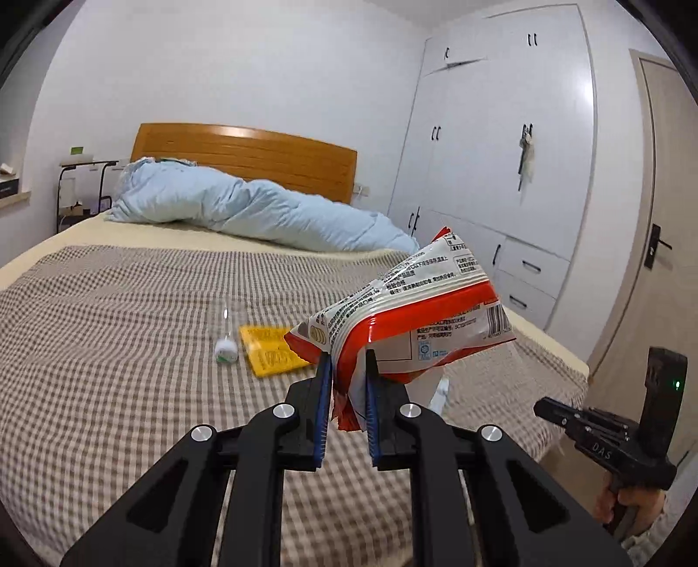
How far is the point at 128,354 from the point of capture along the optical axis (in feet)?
0.87

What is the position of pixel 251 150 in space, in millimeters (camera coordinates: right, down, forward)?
(-675, -1032, 1663)

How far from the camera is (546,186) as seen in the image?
1.01 m

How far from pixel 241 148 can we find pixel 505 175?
1.75m

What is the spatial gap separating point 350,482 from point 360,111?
2.39m

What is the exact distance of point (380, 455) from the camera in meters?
0.07

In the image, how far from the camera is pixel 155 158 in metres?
1.37

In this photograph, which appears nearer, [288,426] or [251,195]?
[288,426]

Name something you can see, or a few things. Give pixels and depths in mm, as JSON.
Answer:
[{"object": "white cap", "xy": [226, 345], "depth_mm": 318}, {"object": "checked bedspread", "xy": [131, 349], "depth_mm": 278}, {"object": "rolled light-blue duvet", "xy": [244, 210], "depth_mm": 918}, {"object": "headboard", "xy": [244, 148], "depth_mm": 1636}, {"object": "crumpled red-and-white snack bag", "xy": [410, 319], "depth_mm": 109}]

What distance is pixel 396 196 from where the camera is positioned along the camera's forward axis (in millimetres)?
2262

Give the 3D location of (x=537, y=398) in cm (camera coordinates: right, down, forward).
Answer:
(36.1, 19.8, 38.1)

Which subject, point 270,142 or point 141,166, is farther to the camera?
point 270,142

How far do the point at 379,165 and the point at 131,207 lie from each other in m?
1.94

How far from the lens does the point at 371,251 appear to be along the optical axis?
102.6 cm

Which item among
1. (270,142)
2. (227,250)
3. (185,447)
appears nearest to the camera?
(185,447)

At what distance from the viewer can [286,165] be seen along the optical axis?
181.2cm

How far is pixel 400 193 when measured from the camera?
87.00 inches

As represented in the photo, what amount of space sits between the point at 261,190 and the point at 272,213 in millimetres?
106
